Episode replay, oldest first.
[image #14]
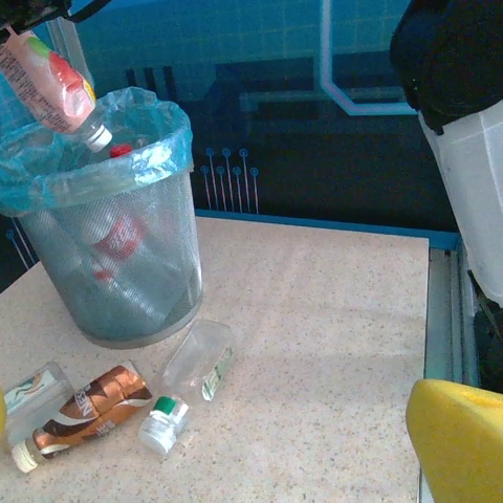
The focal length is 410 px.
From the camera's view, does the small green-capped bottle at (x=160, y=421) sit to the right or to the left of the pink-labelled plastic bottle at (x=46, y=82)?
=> right
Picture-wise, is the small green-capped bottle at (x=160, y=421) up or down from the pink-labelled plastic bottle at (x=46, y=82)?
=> down
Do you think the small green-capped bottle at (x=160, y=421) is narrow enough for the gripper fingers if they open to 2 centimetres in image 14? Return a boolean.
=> false
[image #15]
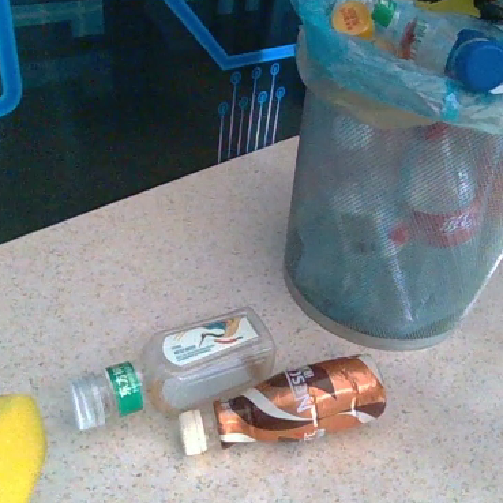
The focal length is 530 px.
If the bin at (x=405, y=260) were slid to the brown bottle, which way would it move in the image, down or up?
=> down
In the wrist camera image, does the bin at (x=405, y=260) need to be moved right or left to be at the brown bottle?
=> left
